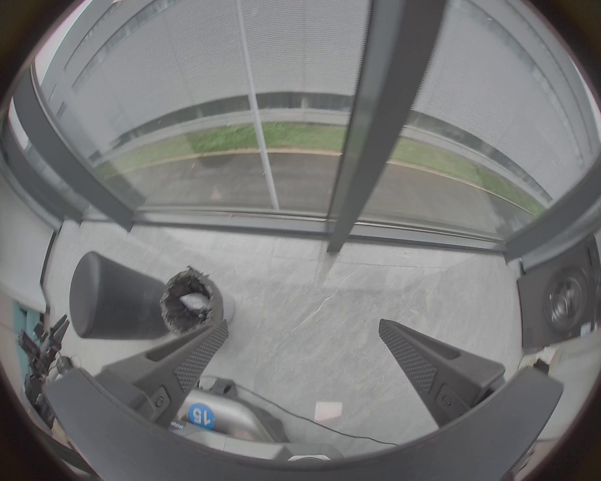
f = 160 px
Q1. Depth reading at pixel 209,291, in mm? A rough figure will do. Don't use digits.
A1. Four hundred ninety-one millimetres.

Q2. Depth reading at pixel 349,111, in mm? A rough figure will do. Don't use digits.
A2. Three hundred thirty-nine millimetres.

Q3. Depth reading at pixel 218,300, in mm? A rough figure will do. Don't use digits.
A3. Four hundred eighty-four millimetres.

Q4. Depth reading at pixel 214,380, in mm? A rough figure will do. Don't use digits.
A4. Five hundred fifty-three millimetres.

